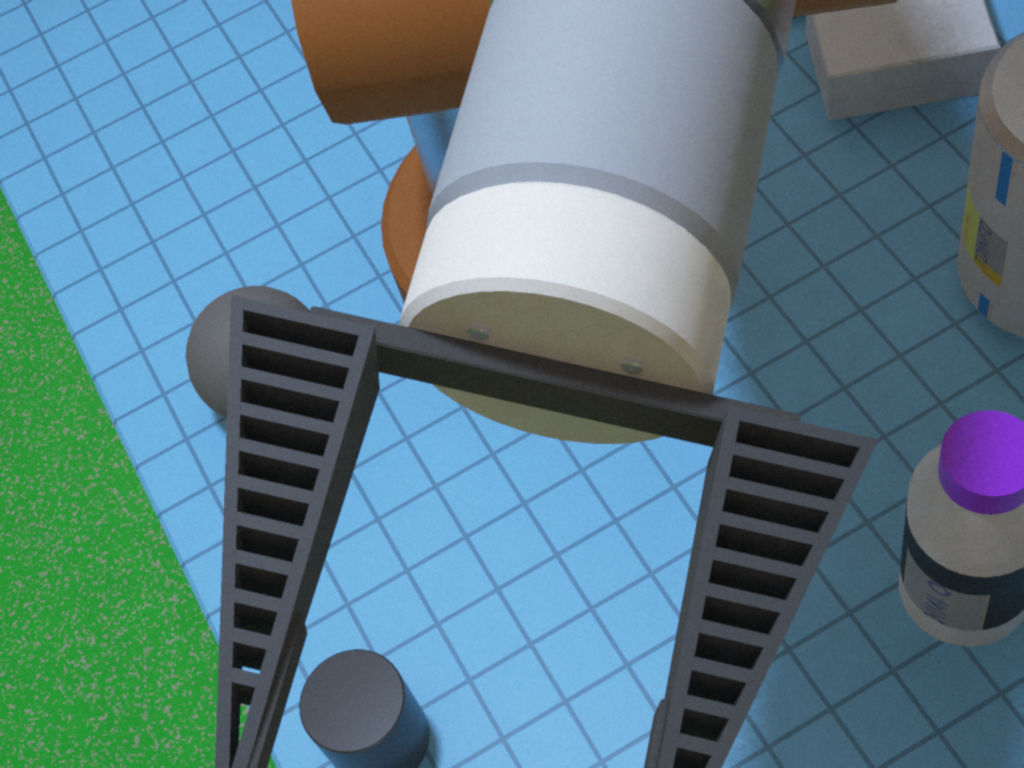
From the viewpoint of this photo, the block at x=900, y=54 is 0.670 meters away.
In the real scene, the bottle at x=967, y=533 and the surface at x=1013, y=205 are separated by 0.129 meters, point to point.
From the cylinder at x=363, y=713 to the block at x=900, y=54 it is 0.354 meters.
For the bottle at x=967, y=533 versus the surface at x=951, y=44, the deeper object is the surface at x=951, y=44.
